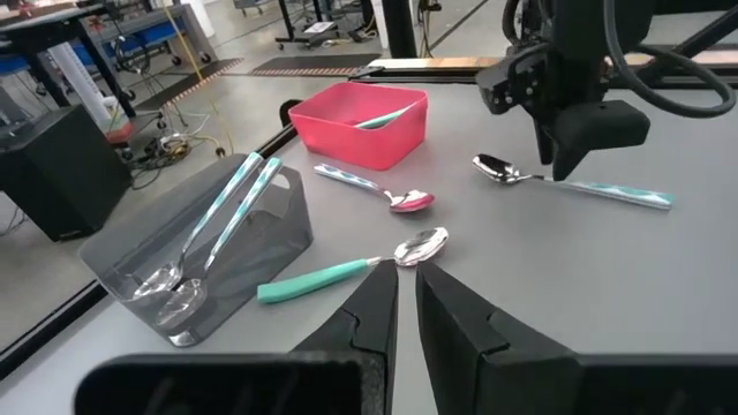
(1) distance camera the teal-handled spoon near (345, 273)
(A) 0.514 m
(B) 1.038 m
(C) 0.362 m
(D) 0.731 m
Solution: (C) 0.362 m
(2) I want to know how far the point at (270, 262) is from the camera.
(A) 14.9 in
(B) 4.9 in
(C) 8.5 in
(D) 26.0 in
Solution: (A) 14.9 in
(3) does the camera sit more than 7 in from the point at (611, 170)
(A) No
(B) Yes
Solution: (B) Yes
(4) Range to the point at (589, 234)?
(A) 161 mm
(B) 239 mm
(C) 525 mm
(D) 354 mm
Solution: (D) 354 mm
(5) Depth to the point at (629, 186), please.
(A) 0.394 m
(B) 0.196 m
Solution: (A) 0.394 m
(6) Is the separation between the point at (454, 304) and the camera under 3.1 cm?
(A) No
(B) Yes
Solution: (A) No
